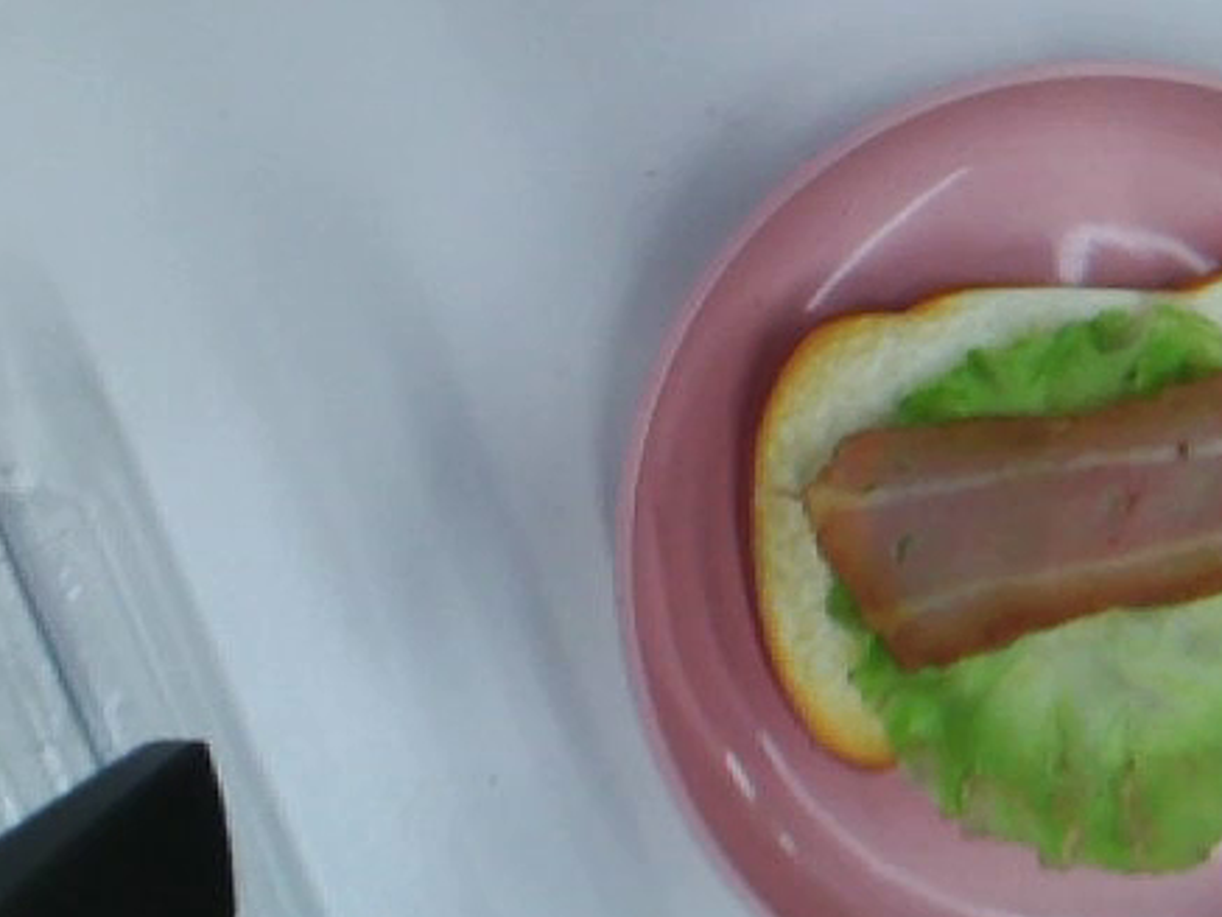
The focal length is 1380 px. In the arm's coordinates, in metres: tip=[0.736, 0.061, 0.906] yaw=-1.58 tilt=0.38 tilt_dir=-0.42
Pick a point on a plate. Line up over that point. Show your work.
Plate: pixel (1105, 177)
Where the gripper would land: (597, 597)
Offset right in the image ~ 0.107 m
Offset up in the image ~ 0.092 m
Image right, in the arm's axes = (cos(yaw), sin(yaw)) = (cos(-1.58), sin(-1.58)) = (-0.009, -1.000)
Image up, in the arm's axes = (-sin(yaw), cos(yaw)) = (1.000, -0.009)
Move = offset right * image right + offset up * image up = 0.107 * (-0.009, -1.000) + 0.092 * (1.000, -0.009) = (0.091, -0.108) m
Goal = tip + move = (0.736, 0.061) + (0.091, -0.108) = (0.827, -0.047) m
Length of the move = sqrt(0.091**2 + (-0.108)**2) = 0.141 m
Lined up to begin with (within 0.02 m)? 0.141 >= 0.02, so no
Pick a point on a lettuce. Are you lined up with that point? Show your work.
Lettuce: pixel (1105, 739)
Where the gripper would land: (597, 597)
Offset right in the image ~ 0.100 m
Offset up in the image ~ -0.025 m
Image right, in the arm's axes = (cos(yaw), sin(yaw)) = (cos(-1.58), sin(-1.58)) = (-0.009, -1.000)
Image up, in the arm's axes = (-sin(yaw), cos(yaw)) = (1.000, -0.009)
Move = offset right * image right + offset up * image up = 0.100 * (-0.009, -1.000) + (-0.025) * (1.000, -0.009) = (-0.026, -0.100) m
Goal = tip + move = (0.736, 0.061) + (-0.026, -0.100) = (0.710, -0.039) m
Length of the move = sqrt((-0.026)**2 + (-0.100)**2) = 0.103 m
Lined up (within 0.02 m)? 0.103 >= 0.02, so no
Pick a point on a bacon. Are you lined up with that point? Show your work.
Bacon: pixel (977, 535)
Where the gripper would land: (597, 597)
Offset right in the image ~ 0.071 m
Offset up in the image ~ 0.016 m
Image right, in the arm's axes = (cos(yaw), sin(yaw)) = (cos(-1.58), sin(-1.58)) = (-0.009, -1.000)
Image up, in the arm's axes = (-sin(yaw), cos(yaw)) = (1.000, -0.009)
Move = offset right * image right + offset up * image up = 0.071 * (-0.009, -1.000) + 0.016 * (1.000, -0.009) = (0.015, -0.071) m
Goal = tip + move = (0.736, 0.061) + (0.015, -0.071) = (0.751, -0.010) m
Length of the move = sqrt(0.015**2 + (-0.071)**2) = 0.073 m
Lined up (within 0.02 m)? 0.073 >= 0.02, so no
